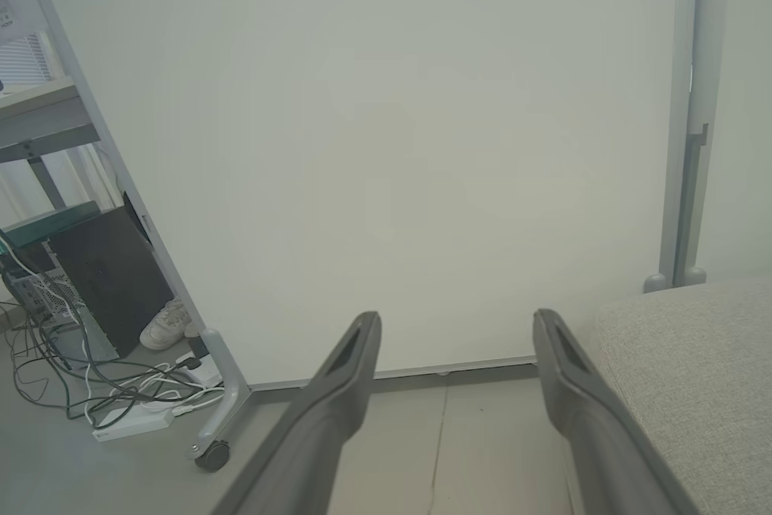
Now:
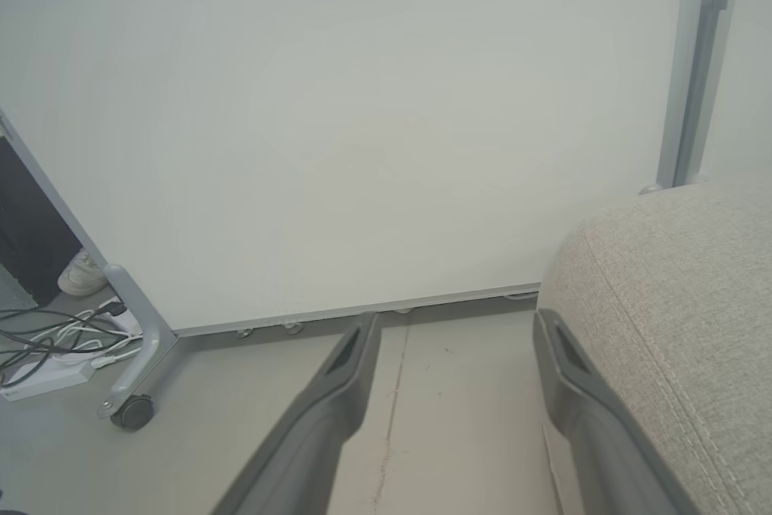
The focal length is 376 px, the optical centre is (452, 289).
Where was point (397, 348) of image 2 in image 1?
[437, 408]
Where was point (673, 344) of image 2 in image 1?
[646, 411]
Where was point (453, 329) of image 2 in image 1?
[486, 391]
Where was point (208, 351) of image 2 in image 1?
[273, 404]
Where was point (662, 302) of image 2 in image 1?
[642, 381]
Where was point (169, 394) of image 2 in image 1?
[241, 441]
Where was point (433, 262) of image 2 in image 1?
[472, 333]
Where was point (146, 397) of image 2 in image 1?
[225, 443]
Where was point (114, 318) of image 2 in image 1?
[190, 371]
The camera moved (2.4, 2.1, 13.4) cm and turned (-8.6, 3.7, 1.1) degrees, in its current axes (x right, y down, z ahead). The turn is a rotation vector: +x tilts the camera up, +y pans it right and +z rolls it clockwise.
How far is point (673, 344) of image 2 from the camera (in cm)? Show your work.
In image 1: (646, 411)
Lens distortion: small
With the camera's turn undone = (646, 411) rotated by (8.6, -3.7, -1.1) degrees = (612, 345)
Shift in x = 612 - 673 = -61 px
Pixels from centre = 612 - 452 = 160 px
Depth = (focal length · move right - pixels from centre · move ahead) / shift = (376 · 2.4 - 160 · 13.4) / (-61) = (902.4 - 2144) / (-61) = -1241.6 / (-61) = 20.4 cm
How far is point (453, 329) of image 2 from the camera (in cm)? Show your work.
In image 1: (486, 391)
Lens distortion: small
With the camera's turn undone = (486, 391) rotated by (8.6, -3.7, -1.1) degrees = (462, 332)
Shift in x = 462 - 453 = 9 px, too small to triangulate
Depth by eye ≈ 75.5 cm
